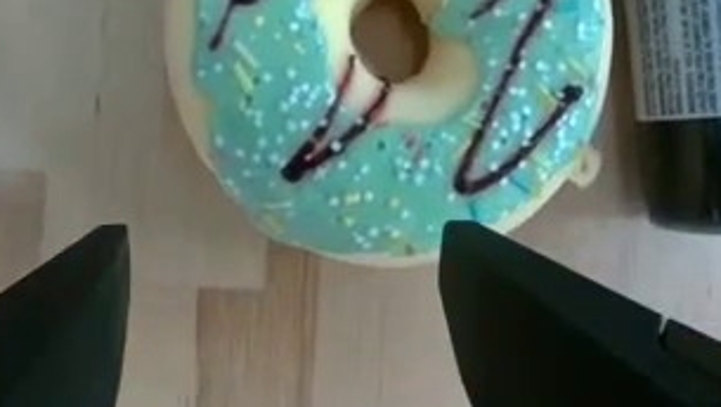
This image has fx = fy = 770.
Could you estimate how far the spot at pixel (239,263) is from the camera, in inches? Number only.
6.0
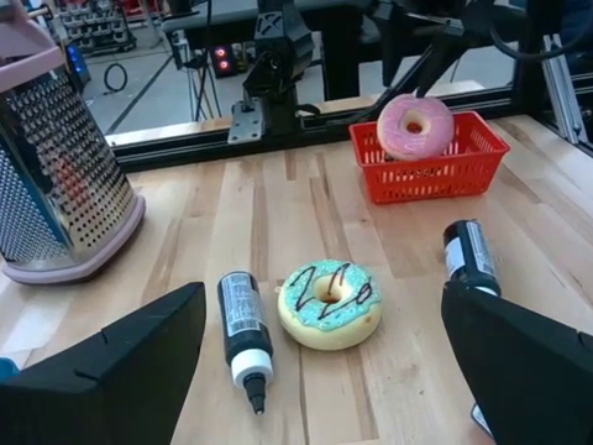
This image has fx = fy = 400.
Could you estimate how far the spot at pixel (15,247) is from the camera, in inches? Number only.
15.1
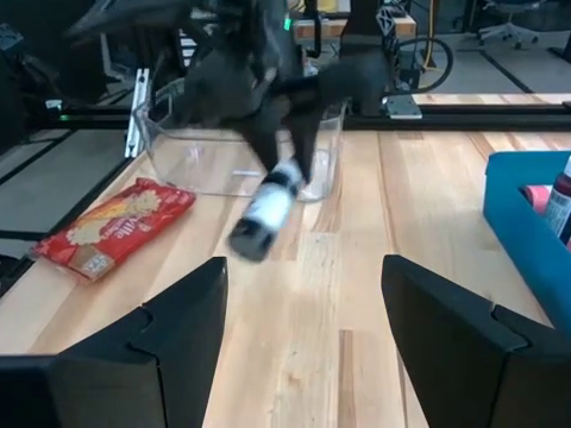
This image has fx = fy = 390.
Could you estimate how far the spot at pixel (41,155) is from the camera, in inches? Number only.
106.7
